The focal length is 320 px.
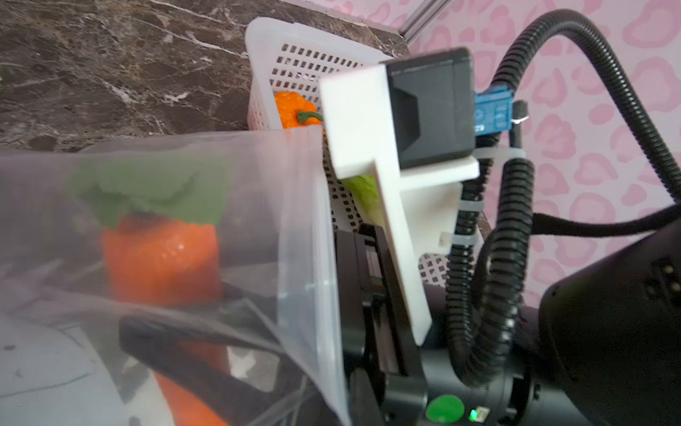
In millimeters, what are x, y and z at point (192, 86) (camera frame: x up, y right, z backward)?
(133, -165, -355)

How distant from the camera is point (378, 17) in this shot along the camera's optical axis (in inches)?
27.10

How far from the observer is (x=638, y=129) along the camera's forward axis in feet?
0.466

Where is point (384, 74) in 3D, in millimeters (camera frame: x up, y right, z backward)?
(38, 13, -91)

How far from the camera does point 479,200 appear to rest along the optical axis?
0.396 ft

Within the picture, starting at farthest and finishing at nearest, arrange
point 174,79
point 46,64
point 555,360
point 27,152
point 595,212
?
point 595,212, point 174,79, point 46,64, point 27,152, point 555,360

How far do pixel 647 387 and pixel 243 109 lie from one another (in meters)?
0.397

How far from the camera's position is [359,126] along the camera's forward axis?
95 millimetres

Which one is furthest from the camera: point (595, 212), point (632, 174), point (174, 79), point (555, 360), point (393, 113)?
point (595, 212)

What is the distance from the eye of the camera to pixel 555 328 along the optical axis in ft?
0.388

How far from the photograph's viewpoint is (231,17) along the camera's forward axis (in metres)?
0.425

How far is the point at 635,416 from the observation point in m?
0.093

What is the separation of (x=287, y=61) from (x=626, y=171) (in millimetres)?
620

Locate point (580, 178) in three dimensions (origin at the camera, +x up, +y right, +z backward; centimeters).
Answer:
(6.4, 47.0, -60.9)

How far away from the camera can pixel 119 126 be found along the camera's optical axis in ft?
0.968

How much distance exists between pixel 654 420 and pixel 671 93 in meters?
0.655

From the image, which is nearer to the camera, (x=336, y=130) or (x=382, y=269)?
(x=336, y=130)

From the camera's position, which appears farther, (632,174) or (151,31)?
(632,174)

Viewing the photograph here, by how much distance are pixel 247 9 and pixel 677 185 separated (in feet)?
1.623

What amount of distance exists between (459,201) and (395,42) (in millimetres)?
690

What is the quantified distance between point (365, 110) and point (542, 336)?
4.28 inches

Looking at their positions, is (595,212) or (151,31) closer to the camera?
(151,31)

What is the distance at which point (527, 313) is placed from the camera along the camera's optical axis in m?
0.138
